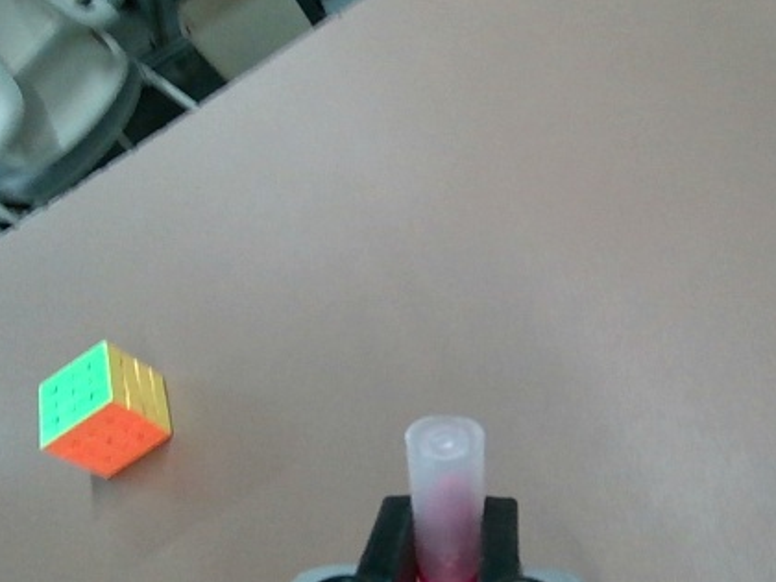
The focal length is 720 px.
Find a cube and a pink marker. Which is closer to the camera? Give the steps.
Cube: pixel (104, 407), depth ≈ 47.7 cm
Pink marker: pixel (444, 444), depth ≈ 14.3 cm
Compare the depths: 14.3 < 47.7
Answer: pink marker
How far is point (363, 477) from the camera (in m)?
0.441
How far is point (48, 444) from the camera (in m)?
0.476
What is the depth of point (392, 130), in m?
0.616
